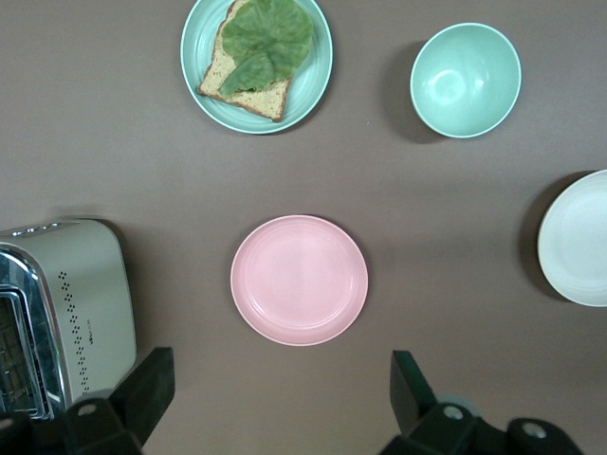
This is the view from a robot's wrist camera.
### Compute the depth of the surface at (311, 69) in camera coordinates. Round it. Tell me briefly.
49 cm from the camera.

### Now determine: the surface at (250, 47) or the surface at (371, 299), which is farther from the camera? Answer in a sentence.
The surface at (371, 299) is further away.

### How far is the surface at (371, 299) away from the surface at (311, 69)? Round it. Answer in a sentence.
I get 34 cm.

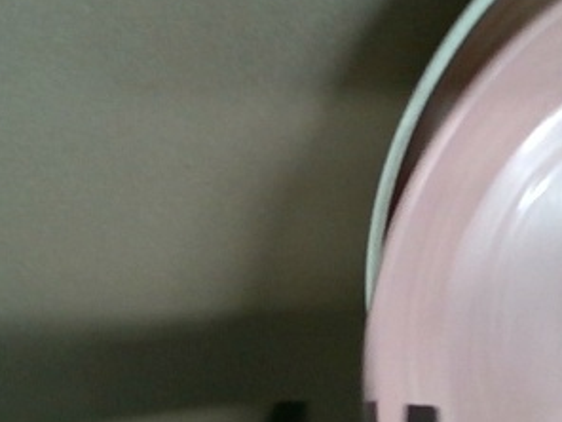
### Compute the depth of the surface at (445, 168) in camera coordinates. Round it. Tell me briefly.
16 cm from the camera.

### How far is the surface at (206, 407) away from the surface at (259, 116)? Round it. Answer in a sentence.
I get 8 cm.

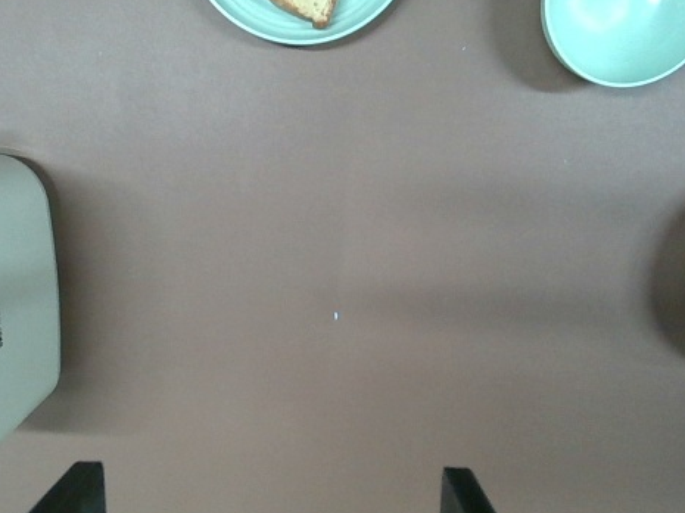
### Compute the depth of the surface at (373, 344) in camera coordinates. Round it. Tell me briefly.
56 cm from the camera.

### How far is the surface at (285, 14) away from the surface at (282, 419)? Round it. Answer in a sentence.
I get 39 cm.

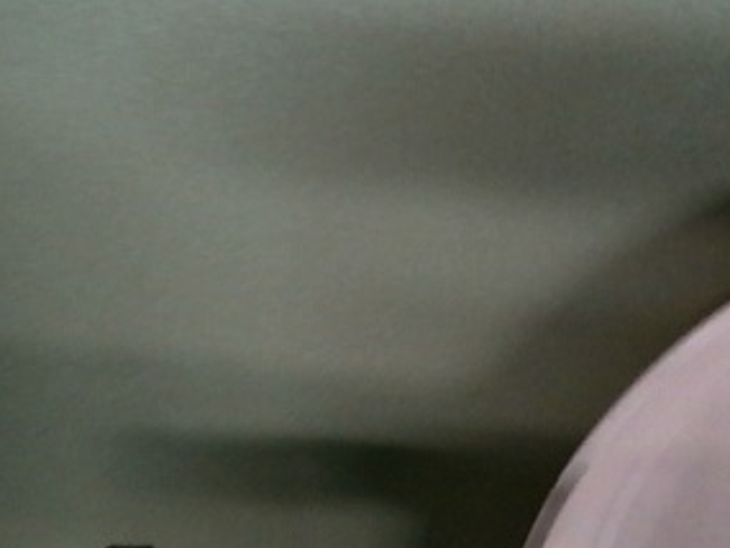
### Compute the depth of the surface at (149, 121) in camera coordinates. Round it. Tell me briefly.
18 cm from the camera.

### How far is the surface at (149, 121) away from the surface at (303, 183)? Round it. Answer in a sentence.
I get 3 cm.

